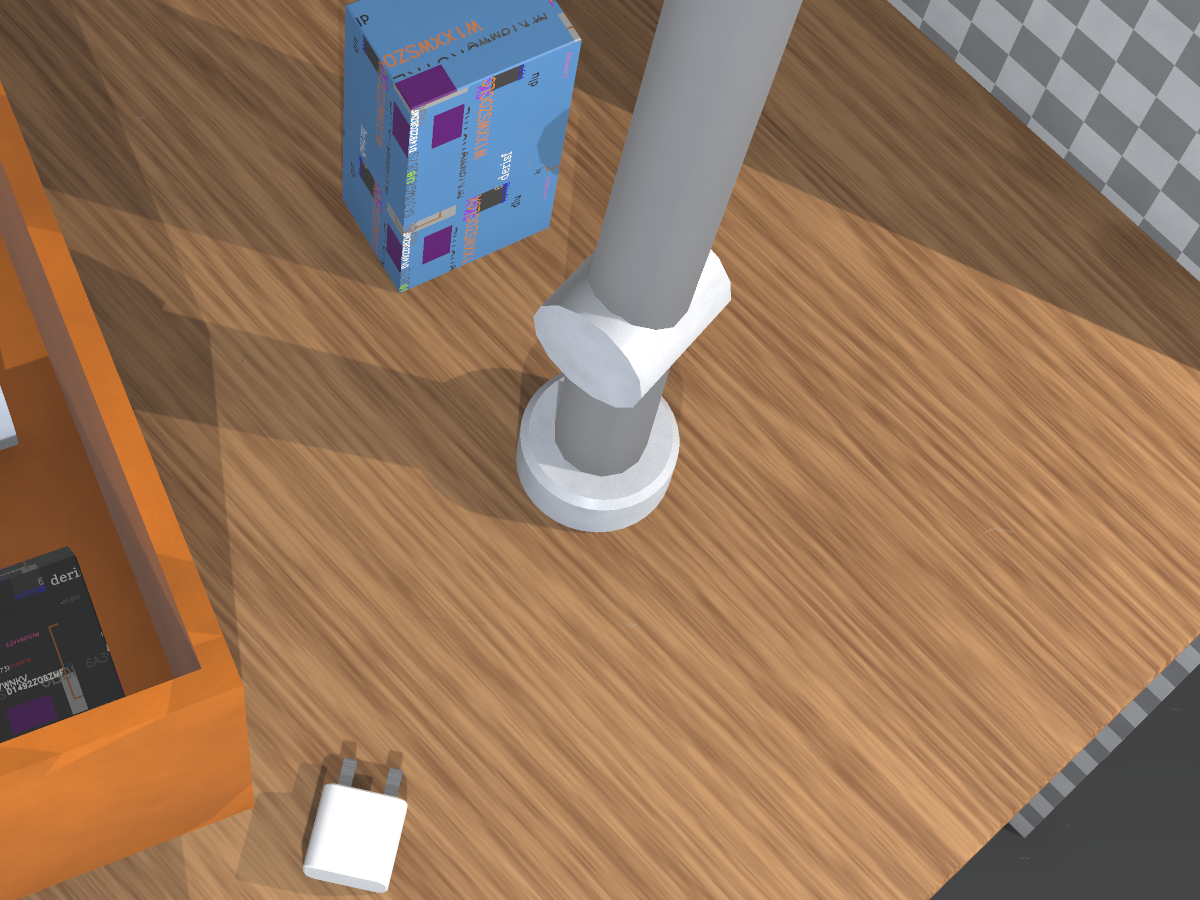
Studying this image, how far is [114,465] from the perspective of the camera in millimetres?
990

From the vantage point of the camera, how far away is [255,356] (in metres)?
1.173

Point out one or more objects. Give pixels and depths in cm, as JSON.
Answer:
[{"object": "charger", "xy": [356, 832], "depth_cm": 105.1}]

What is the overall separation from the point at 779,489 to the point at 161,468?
1.027 feet

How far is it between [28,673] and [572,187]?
1.343ft

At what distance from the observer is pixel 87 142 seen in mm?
1216

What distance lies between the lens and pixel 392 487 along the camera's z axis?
3.773ft

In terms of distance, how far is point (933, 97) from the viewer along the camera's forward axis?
4.232 ft

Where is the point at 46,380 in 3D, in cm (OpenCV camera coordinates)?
(-27.9, -3.5, 115.1)

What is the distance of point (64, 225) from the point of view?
119.3 cm

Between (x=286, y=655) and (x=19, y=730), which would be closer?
(x=19, y=730)

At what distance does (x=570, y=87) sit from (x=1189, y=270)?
379 millimetres

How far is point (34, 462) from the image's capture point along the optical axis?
1.131 metres

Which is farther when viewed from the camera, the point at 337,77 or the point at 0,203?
the point at 337,77

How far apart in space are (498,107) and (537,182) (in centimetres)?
9.3

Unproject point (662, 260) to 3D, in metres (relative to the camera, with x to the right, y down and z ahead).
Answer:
(0.026, -0.077, 0.934)

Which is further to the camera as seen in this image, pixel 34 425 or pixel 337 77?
pixel 337 77

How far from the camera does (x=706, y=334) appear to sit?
1208mm
